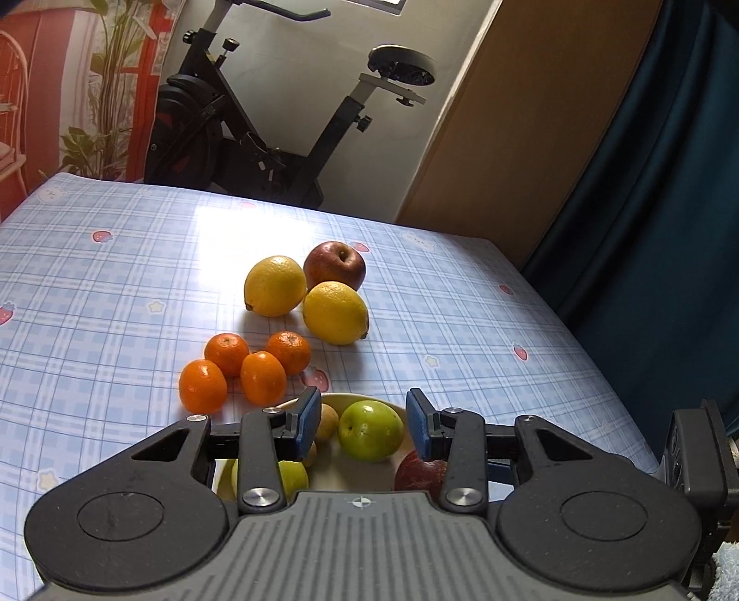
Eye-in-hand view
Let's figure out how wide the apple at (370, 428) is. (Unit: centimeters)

4.7 centimeters

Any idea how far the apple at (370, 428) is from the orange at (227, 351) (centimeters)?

12.3 centimeters

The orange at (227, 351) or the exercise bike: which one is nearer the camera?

the orange

